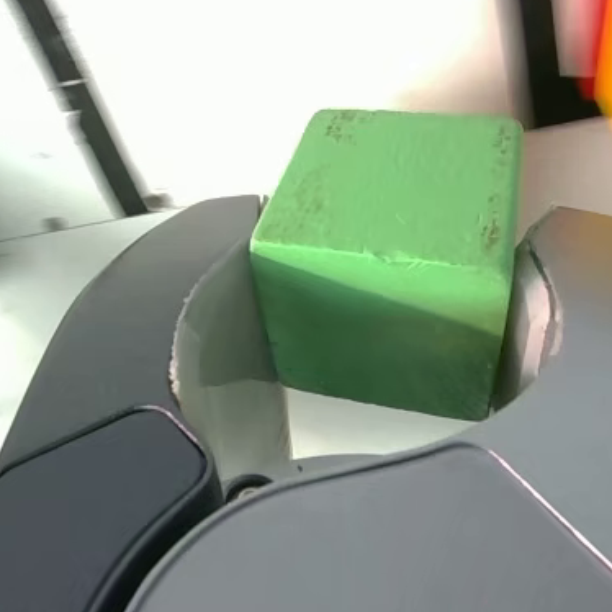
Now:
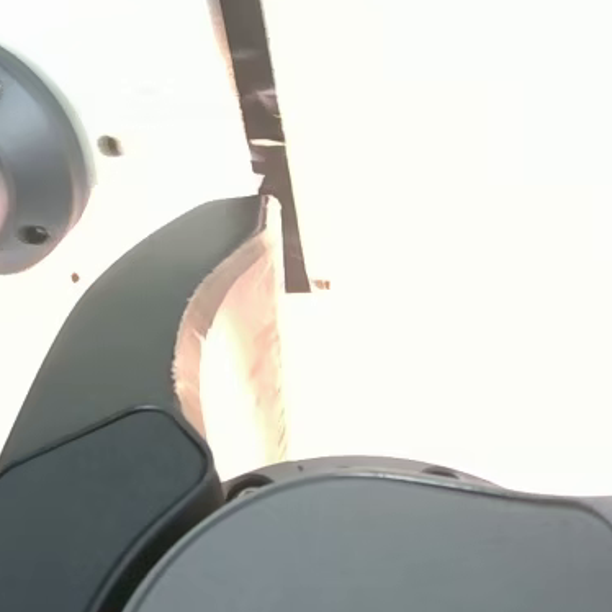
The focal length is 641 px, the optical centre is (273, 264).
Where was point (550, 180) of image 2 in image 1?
[303, 76]
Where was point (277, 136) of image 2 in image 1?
[77, 75]
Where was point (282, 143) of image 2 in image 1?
[82, 80]
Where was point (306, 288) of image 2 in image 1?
[143, 209]
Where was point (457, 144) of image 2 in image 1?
[217, 57]
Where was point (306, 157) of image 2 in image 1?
[106, 90]
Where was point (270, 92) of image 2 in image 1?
[59, 39]
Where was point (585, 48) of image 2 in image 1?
out of view
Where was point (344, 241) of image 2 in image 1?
[159, 160]
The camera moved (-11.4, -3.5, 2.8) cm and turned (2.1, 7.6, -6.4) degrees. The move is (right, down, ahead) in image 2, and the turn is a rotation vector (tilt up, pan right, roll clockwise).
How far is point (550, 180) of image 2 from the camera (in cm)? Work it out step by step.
Match in image 1: (303, 76)
Lens distortion: small
Corrected for the turn = (303, 76) rotated by (-2.1, -7.6, 6.4) degrees = (237, 101)
Shift in x = 237 − 550 = -313 px
Pixels from centre = 237 − 273 = -36 px
Depth = (focal length × move right − pixels from centre × move ahead) ÷ shift = (641 × (-11.4) − (-36) × 2.8) ÷ (-313) = (-7307.4 − (-100.8)) ÷ (-313) = -7206.6 ÷ (-313) = 23.0 cm
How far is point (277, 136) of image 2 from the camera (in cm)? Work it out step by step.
Match in image 1: (77, 75)
Lens distortion: small
Corrected for the turn = (77, 75) rotated by (-2.1, -7.6, 6.4) degrees = (5, 65)
Shift in x = 5 − 277 = -272 px
Pixels from centre = 5 − 273 = -268 px
Depth = (focal length × move right − pixels from centre × move ahead) ÷ shift = (641 × (-11.4) − (-268) × 2.8) ÷ (-272) = (-7307.4 − (-750.4)) ÷ (-272) = -6557 ÷ (-272) = 24.1 cm
